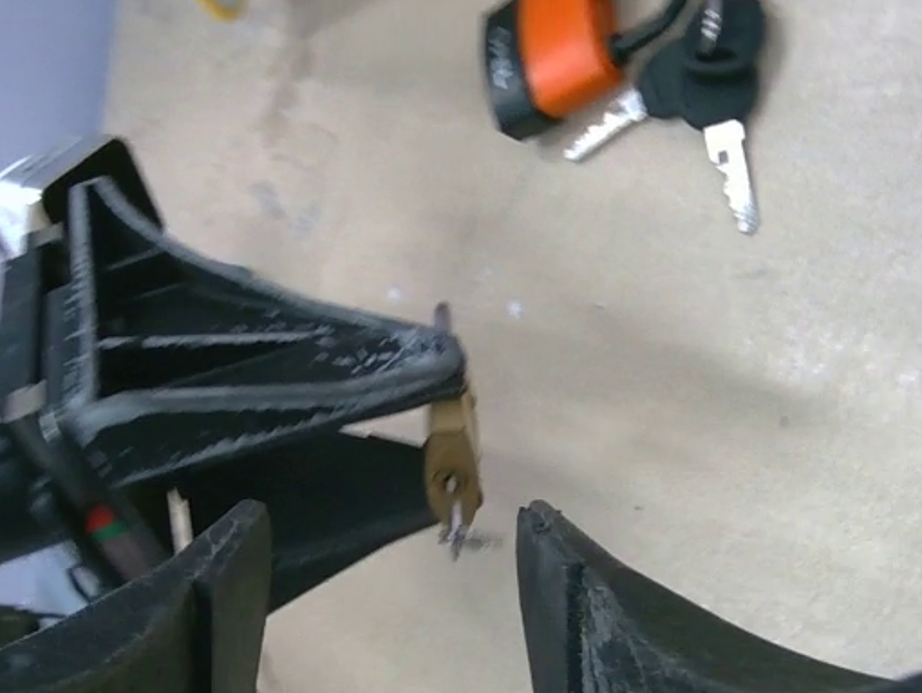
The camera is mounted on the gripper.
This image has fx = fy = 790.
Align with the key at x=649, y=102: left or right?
right

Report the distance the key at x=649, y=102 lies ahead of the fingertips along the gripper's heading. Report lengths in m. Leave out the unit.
0.150

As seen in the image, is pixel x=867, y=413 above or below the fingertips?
above

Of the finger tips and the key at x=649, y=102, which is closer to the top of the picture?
the key at x=649, y=102

